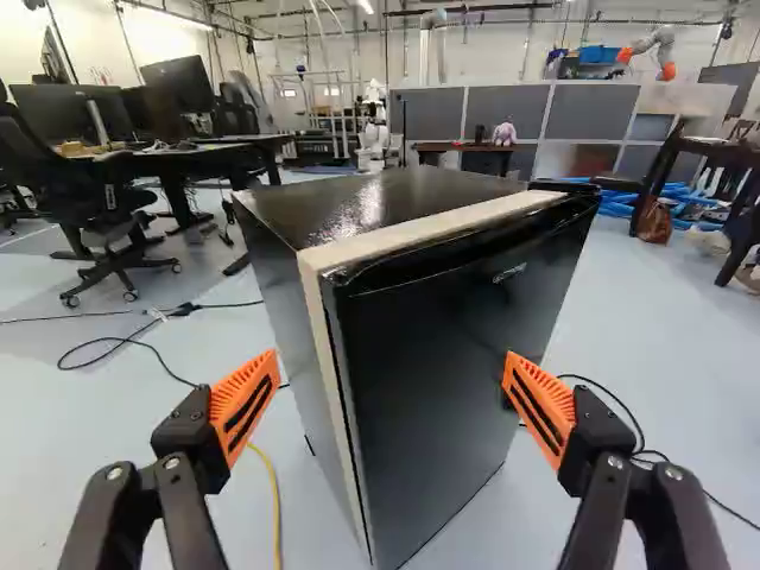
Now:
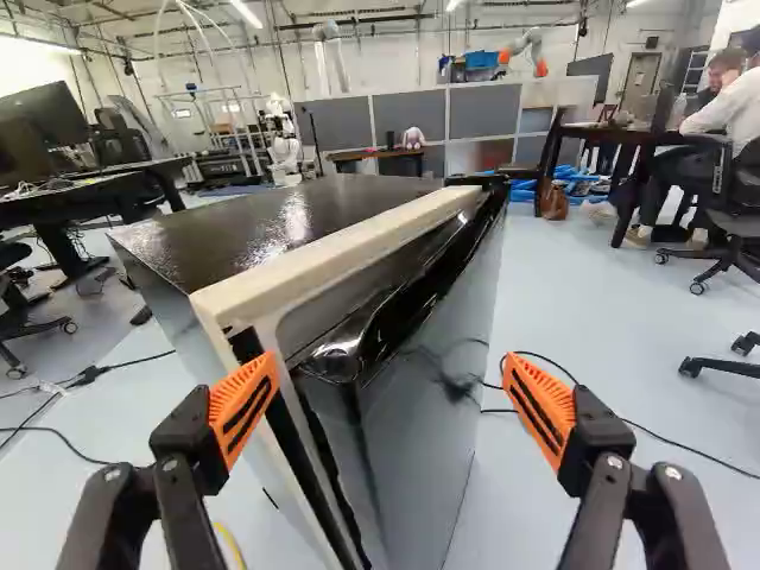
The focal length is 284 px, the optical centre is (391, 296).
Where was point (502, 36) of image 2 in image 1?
[627, 31]
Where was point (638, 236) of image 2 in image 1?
[750, 278]
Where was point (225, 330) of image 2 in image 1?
[318, 283]
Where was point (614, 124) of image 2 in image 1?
[746, 144]
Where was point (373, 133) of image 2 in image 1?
[462, 126]
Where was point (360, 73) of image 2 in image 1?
[461, 63]
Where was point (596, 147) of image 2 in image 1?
[720, 168]
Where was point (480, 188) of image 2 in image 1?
[565, 195]
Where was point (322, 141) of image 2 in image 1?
[410, 130]
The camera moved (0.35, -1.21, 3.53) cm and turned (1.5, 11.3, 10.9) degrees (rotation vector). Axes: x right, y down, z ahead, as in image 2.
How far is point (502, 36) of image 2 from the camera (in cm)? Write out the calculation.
Same point in image 1: (627, 31)
Lens distortion: too large to triangulate
Depth by eye ≈ 633.7 cm
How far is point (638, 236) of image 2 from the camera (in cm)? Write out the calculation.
Same point in image 1: (750, 278)
Lens distortion: too large to triangulate
Depth by eye ≈ 197.3 cm
